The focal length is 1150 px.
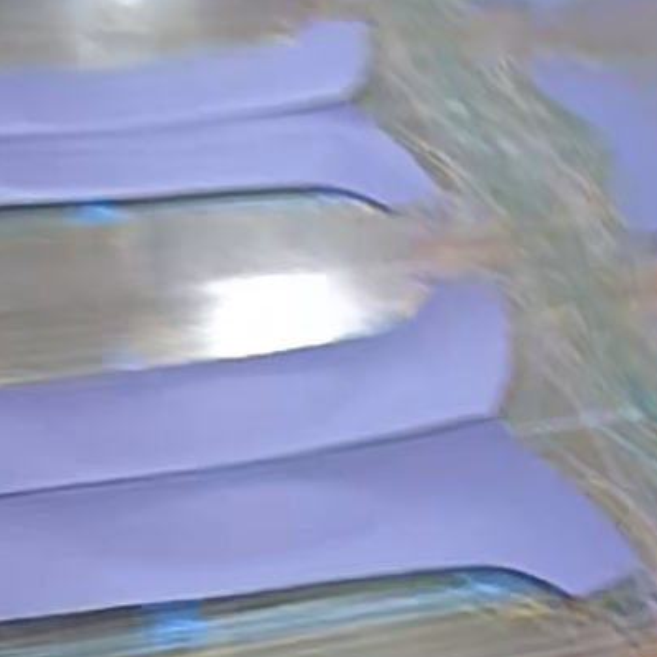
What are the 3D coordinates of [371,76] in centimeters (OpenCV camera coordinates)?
(4.4, -25.9, 118.7)

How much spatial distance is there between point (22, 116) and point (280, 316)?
1.123 ft

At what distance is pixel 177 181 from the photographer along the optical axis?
100.8 centimetres

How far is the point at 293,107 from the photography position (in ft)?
3.570

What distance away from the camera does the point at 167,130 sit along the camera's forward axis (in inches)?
42.24

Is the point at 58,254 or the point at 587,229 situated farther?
the point at 587,229

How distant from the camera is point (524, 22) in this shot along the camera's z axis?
4.264 ft

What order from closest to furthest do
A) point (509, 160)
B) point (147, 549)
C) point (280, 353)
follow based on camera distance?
point (147, 549) < point (280, 353) < point (509, 160)

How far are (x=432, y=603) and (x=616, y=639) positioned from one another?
0.117m

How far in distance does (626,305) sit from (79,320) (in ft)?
1.464

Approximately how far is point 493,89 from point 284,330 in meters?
0.435

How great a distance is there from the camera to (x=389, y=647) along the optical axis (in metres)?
0.719

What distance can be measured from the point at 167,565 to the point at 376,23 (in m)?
0.684

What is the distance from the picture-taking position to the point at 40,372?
2.812 feet

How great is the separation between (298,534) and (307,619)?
6.3 centimetres

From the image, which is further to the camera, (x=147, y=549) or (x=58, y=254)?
(x=58, y=254)

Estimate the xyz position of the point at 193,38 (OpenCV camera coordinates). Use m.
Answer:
(-0.145, -0.312, 1.231)

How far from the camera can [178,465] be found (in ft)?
2.606

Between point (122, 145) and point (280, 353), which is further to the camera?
point (122, 145)

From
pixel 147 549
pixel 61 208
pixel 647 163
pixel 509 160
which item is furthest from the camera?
pixel 647 163

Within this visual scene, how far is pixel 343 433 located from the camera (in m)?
0.826

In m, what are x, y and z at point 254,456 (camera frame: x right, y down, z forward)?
(-0.052, 0.090, 0.808)

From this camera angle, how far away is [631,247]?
40.92 inches
